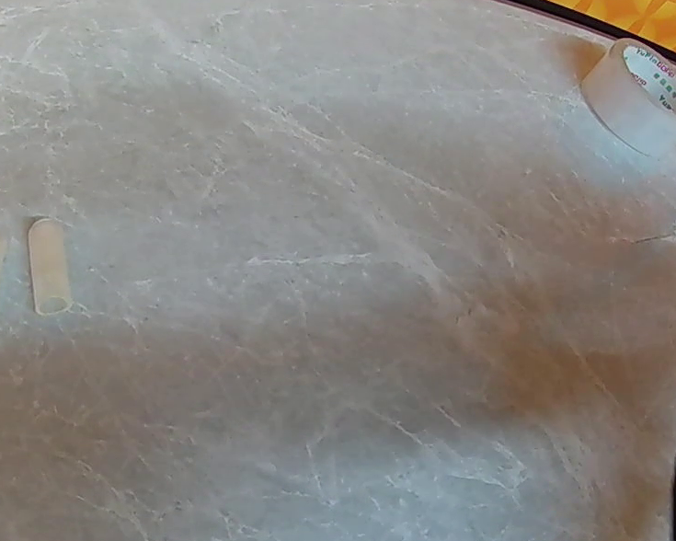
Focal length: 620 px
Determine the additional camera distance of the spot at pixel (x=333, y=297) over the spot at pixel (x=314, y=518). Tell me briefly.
Approximately 5.2 centimeters.
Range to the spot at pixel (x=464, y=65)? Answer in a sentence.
The camera is 39.1 centimeters from the spot at pixel (x=464, y=65).
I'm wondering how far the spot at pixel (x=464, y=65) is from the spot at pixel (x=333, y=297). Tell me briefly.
About 21.2 centimeters apart.
